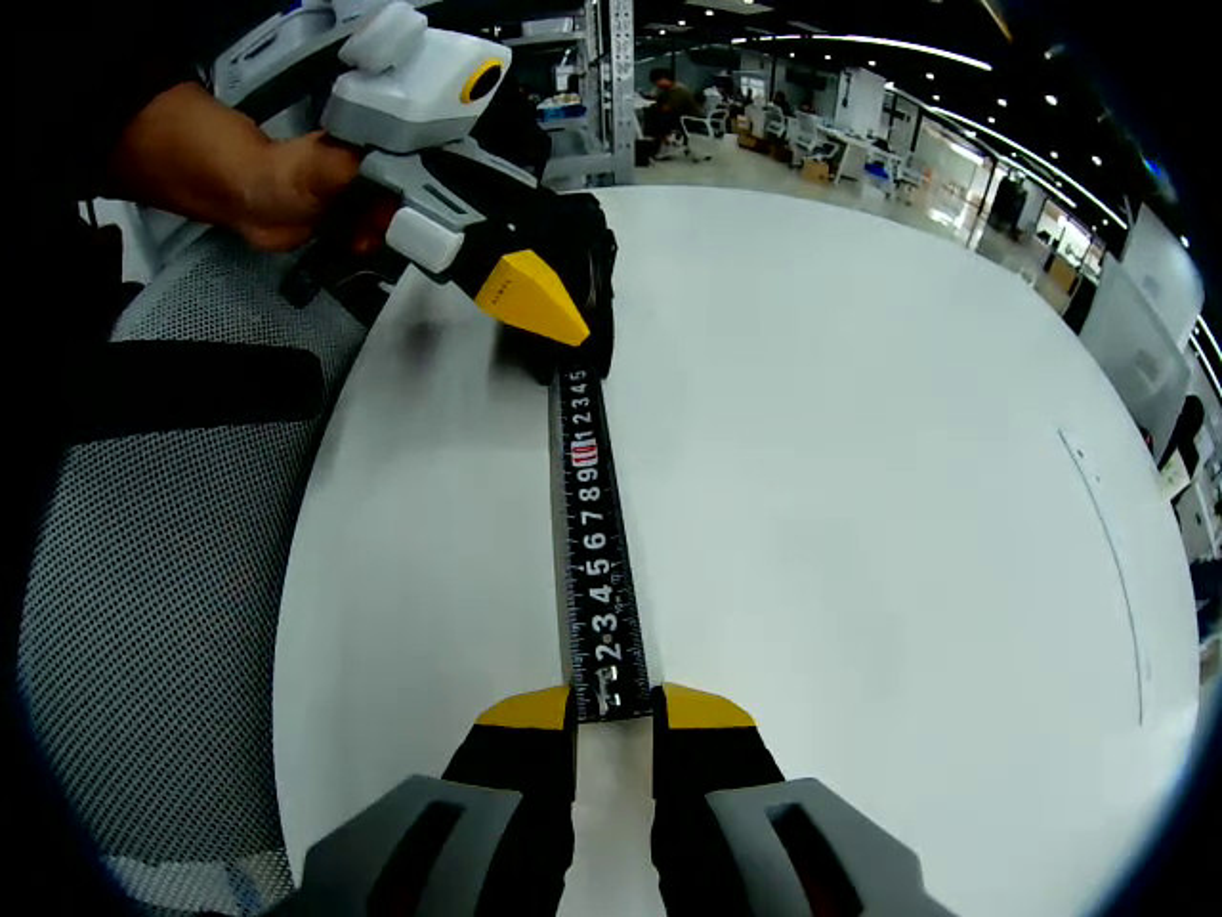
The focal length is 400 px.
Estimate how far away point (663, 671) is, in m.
0.129
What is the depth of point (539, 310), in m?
0.160
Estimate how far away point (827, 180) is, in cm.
284.7
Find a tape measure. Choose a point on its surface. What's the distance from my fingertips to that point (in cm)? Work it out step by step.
Where the fingertips would meet: at (628, 669), depth ≈ 12.5 cm
Tape measure: at (608, 677), depth ≈ 10.8 cm
Ahead = object depth − fingertip depth = 10.8 − 12.5 = -1.7 cm
Right of the fingertips ≈ -0.6 cm
Down from the fingertips ≈ -0.6 cm
Total distance = √(ahead² + right² + down²) = √((-1.7)² + (-0.6)² + (-0.6)²) = 1.9 cm
